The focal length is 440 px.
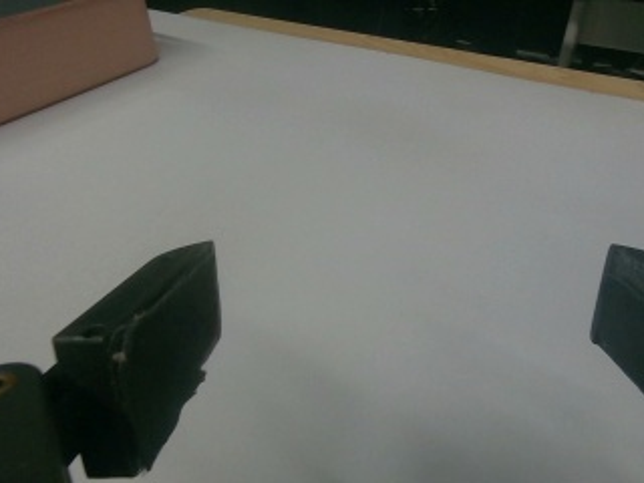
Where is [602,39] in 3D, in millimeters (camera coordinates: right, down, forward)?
(931, -673, 1362)

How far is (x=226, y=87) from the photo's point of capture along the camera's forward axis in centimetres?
41.1

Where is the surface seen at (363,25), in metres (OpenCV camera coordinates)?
(0.150, -0.774, 1.550)

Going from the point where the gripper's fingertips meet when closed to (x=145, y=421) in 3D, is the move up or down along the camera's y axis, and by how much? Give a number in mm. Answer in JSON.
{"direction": "down", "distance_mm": 21}

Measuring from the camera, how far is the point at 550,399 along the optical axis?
16.1 centimetres

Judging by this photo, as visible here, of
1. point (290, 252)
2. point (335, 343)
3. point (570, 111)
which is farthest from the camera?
point (570, 111)

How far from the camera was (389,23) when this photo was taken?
1.540 m

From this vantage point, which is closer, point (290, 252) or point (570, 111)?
point (290, 252)

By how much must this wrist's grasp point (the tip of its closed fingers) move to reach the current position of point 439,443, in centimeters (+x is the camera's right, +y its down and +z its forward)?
(2.4, 6.7, 4.4)

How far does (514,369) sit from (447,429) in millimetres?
39

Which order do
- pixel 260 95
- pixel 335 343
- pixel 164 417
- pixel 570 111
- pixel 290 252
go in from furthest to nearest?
pixel 260 95 → pixel 570 111 → pixel 290 252 → pixel 335 343 → pixel 164 417

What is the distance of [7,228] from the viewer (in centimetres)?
27.7

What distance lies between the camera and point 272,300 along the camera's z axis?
21.4cm

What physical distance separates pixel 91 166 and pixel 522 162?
299mm

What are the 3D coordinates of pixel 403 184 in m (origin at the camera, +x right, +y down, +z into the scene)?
(0.052, -0.036, 0.274)

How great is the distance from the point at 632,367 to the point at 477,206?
0.185 metres

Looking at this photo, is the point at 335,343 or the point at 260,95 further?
the point at 260,95

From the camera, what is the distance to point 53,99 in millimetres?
406

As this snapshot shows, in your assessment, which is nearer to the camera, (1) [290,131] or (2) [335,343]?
(2) [335,343]

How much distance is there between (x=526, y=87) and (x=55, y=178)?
14.76 inches

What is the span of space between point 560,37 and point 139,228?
173.6 cm

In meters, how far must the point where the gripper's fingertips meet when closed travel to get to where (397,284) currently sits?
0.105

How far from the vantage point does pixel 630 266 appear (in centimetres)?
7.6

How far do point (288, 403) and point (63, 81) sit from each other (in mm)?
376

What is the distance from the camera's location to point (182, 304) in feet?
0.258

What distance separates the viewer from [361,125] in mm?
337

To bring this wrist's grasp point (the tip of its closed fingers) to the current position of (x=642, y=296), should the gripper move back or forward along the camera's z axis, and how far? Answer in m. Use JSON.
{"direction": "back", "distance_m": 0.038}
